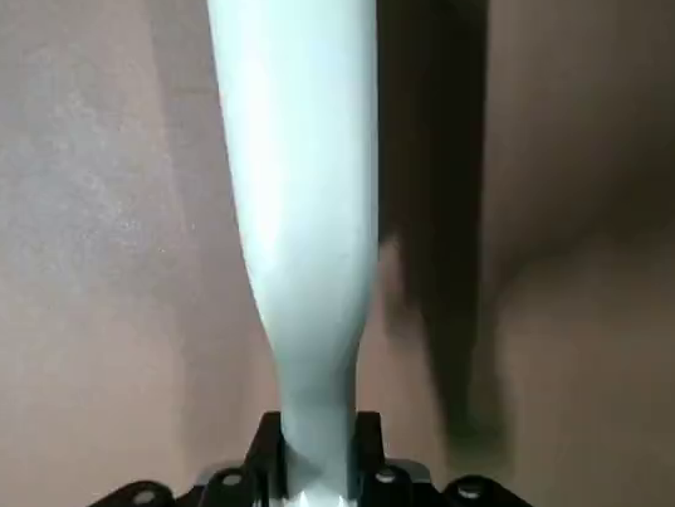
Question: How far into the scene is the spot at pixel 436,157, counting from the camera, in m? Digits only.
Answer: 0.175

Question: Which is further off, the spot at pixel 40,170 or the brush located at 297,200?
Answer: spot at pixel 40,170

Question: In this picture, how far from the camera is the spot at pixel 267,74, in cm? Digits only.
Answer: 10.2

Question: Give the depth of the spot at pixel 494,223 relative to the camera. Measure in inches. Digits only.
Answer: 7.2

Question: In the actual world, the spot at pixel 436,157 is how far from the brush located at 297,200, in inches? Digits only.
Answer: 3.3

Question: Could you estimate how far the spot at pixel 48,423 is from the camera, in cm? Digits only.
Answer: 23.9

